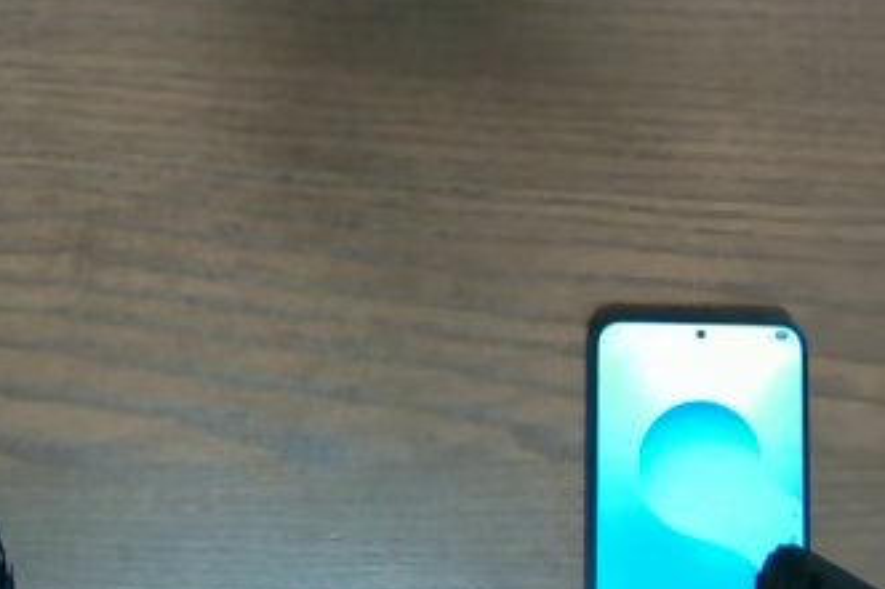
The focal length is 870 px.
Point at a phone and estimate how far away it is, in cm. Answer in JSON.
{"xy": [697, 369], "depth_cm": 29.1}
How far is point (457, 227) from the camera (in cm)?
29.9
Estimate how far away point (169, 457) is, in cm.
28.6
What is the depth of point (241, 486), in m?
0.287
